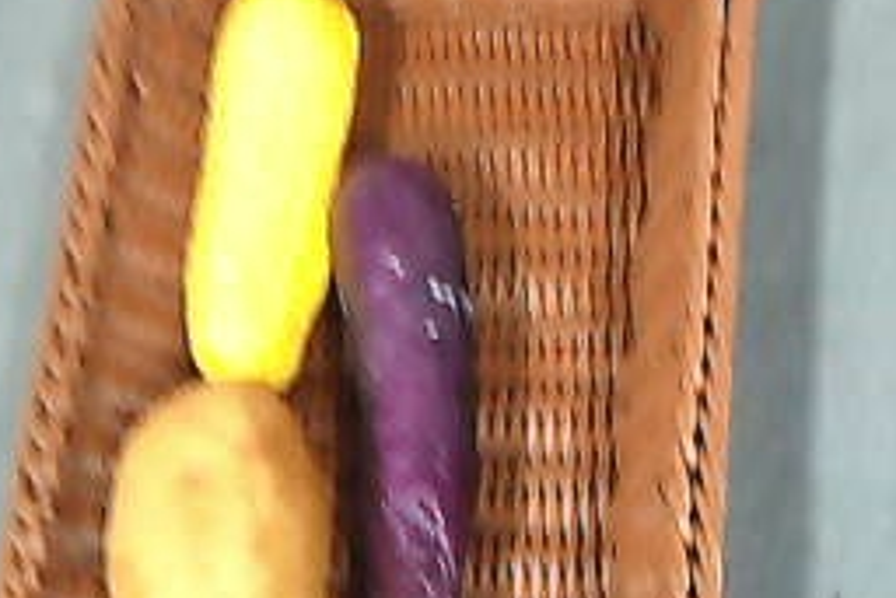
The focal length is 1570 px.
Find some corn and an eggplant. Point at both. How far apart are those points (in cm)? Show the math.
Corn: pixel (271, 173), depth ≈ 46.2 cm
Eggplant: pixel (411, 400), depth ≈ 43.4 cm
Difference in the image plane ≈ 8.0 cm
Depth difference = 46.2 − 43.4 = 2.8 cm
Total distance = √(difference in the image plane² + depth difference²) = √(8.0² + 2.8²) = 8.5 cm
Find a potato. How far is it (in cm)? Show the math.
Location: (222, 547)
Opposite edges: (103, 550), (334, 550)
Apparent size = 334 − 103 = 231 px
Physical size ≈ 6.1 cm
Distance from the camera = focal length × physical size ÷ apparent size = 1570 × 6.1 ÷ 231 = 41.5 cm
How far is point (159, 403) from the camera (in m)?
0.466
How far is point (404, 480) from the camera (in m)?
0.429
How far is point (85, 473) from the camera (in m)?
0.442
